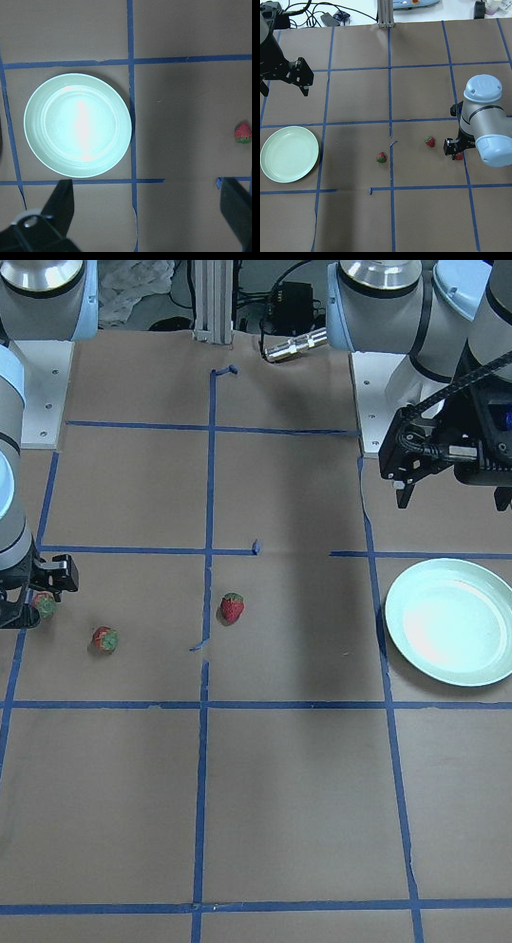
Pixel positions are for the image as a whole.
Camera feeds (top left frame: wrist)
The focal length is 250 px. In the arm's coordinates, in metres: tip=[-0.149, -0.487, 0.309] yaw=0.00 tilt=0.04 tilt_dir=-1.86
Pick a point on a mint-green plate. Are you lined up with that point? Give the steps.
Mint-green plate: at (78, 124)
Where the gripper would land: (140, 105)
Offset right in the picture ≈ -0.118 m
Offset up in the picture ≈ -0.034 m
Picture right, in the arm's axes = (cos(yaw), sin(yaw)) = (cos(0.00), sin(0.00)) = (1.000, 0.000)
Picture up, in the arm's axes = (-sin(yaw), cos(yaw)) = (0.000, 1.000)
Move = offset right × picture right + offset up × picture up = -0.118 × (1.000, 0.000) + (-0.034) × (0.000, 1.000) = (-0.118, -0.034) m
Goal = tip + move = (-0.149, -0.487) + (-0.118, -0.034) = (-0.267, -0.521) m
Distance to move = √((-0.118)² + (-0.034)²) = 0.123 m
Lined up (within 0.02 m)? 0.123 ≥ 0.02, so no
